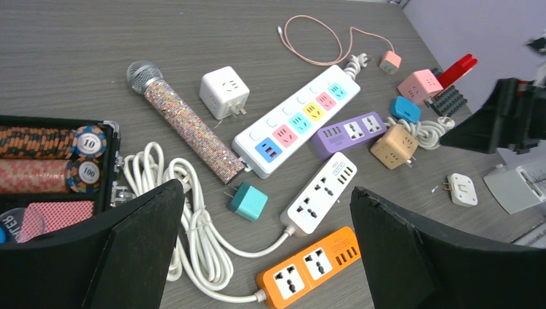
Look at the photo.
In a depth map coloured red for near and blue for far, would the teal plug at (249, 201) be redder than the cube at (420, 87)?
Yes.
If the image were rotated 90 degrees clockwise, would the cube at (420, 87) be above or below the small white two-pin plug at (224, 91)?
Below.
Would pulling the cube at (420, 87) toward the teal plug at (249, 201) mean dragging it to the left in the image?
Yes.
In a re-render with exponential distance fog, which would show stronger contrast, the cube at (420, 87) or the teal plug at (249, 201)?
The teal plug.
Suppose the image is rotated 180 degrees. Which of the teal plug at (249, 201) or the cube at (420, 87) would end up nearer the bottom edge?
The cube.
